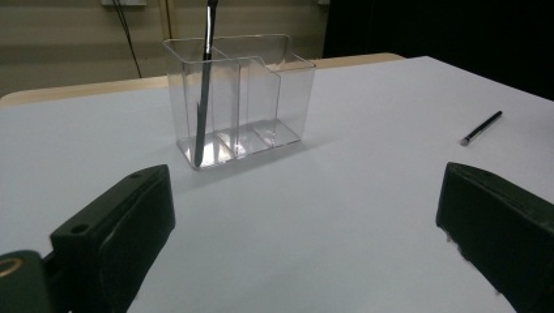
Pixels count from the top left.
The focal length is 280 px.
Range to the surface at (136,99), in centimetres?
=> 35.7 cm.
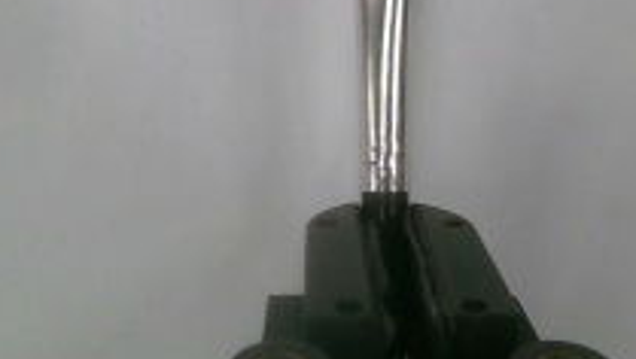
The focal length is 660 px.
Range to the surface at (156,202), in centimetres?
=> 12.6 cm.
